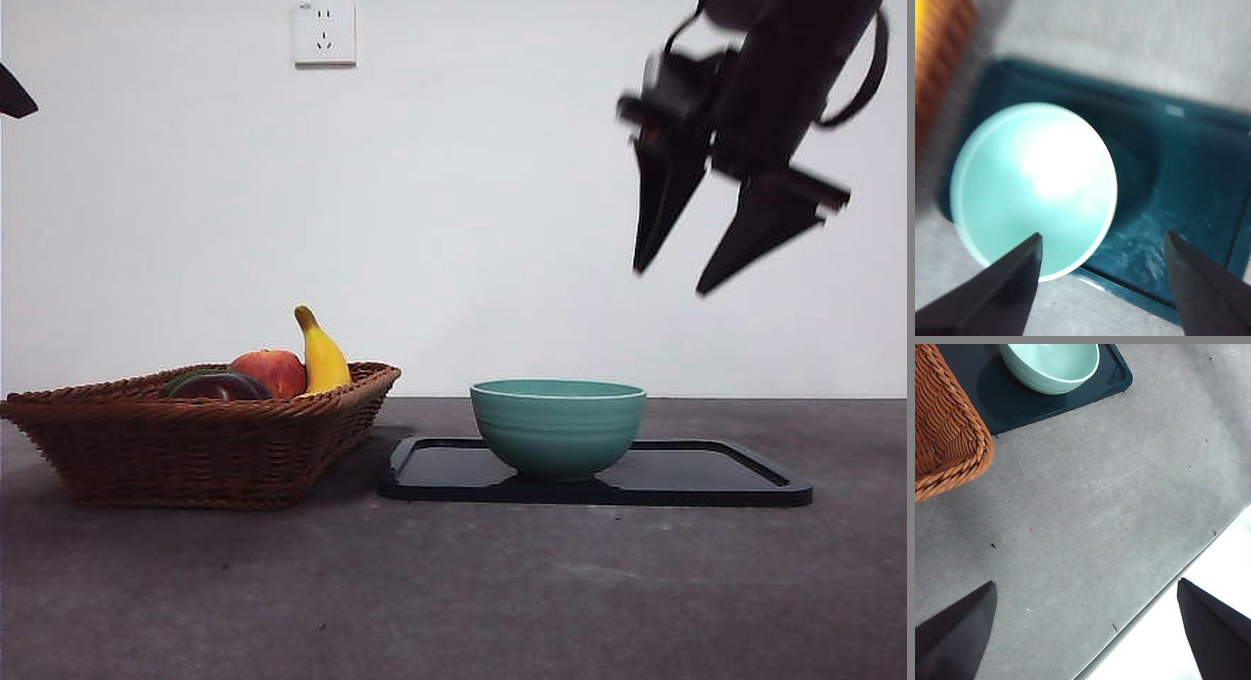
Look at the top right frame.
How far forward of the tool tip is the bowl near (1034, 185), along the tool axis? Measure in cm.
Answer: Approx. 14.3 centimeters.
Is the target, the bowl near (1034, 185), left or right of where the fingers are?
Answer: Left, that's it.
